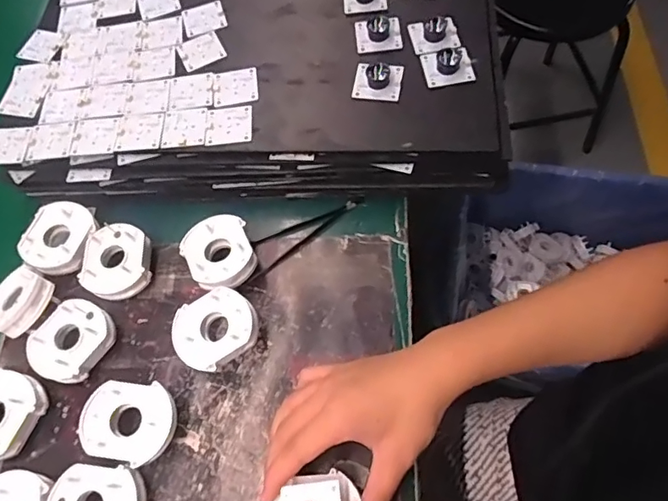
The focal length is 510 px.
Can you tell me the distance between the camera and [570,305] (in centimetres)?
40.6

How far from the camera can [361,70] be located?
0.487 metres

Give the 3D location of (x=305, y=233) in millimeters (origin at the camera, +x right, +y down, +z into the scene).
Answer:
(-28, -17, 497)

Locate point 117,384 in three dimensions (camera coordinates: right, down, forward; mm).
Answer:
(-178, 111, 418)

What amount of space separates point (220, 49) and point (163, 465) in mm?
399

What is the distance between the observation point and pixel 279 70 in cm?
50.4

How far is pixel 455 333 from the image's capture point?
1.344ft

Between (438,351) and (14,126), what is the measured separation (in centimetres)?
45.9

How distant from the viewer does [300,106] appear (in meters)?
0.484

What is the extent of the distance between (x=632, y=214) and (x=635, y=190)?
0.079 meters

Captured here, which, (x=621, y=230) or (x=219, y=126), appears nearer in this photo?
(x=219, y=126)

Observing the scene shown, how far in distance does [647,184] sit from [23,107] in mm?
1055

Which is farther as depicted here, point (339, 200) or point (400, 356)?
point (339, 200)

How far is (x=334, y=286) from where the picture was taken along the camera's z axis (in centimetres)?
47.4

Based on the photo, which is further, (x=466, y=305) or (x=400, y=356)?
(x=466, y=305)

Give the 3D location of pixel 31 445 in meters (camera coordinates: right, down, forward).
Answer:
(-0.263, 0.170, 0.441)

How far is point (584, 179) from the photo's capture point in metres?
1.028

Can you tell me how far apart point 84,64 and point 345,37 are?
27.5 cm

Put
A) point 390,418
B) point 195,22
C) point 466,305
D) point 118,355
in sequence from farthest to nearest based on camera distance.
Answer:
point 466,305, point 195,22, point 118,355, point 390,418

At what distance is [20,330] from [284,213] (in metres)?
0.265

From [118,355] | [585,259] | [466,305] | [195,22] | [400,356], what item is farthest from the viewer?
[585,259]

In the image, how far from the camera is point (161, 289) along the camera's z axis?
0.490 m

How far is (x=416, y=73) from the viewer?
0.485 meters
